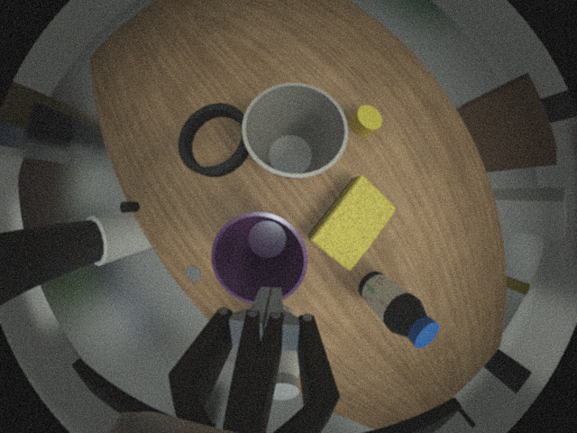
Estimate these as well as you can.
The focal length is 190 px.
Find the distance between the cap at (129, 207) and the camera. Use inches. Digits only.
8.1
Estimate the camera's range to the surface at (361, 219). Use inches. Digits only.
8.3
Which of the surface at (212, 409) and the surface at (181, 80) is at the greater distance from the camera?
surface at (212, 409)
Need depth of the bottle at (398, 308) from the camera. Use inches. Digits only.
6.1
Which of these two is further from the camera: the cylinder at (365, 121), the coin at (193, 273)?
coin
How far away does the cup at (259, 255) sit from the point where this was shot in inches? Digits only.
9.3
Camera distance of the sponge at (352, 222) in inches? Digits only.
8.3
